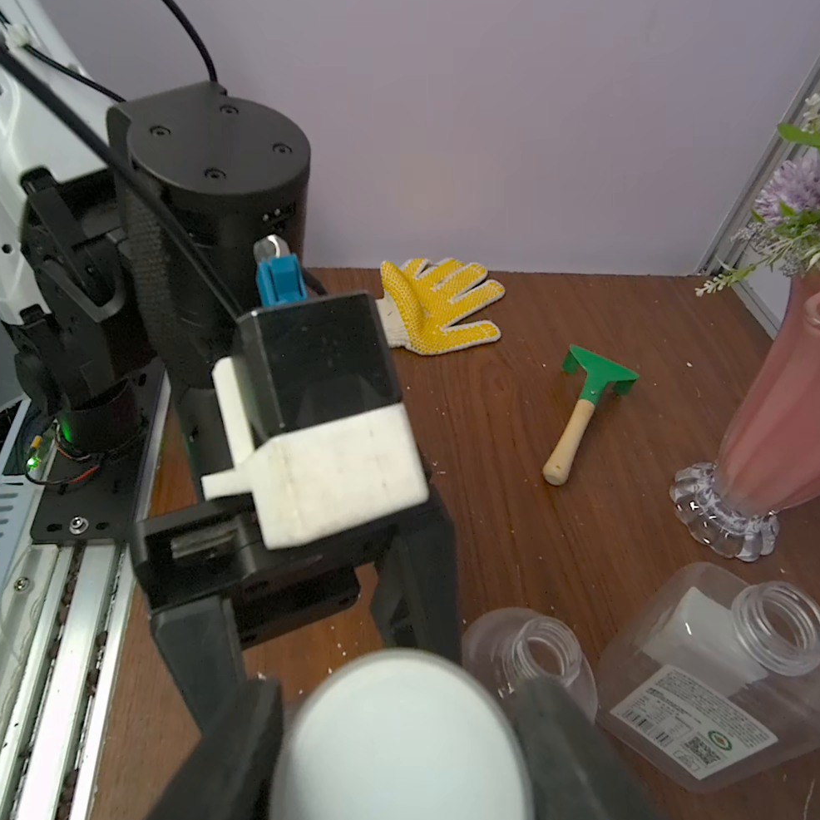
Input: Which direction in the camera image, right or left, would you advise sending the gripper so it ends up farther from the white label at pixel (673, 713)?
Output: left
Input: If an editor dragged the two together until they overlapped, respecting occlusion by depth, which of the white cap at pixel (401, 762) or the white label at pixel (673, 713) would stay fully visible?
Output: the white cap
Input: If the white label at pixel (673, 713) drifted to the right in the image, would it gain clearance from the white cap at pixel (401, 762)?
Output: yes
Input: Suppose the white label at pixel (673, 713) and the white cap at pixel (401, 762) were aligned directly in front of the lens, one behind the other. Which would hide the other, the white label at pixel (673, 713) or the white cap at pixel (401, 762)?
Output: the white cap
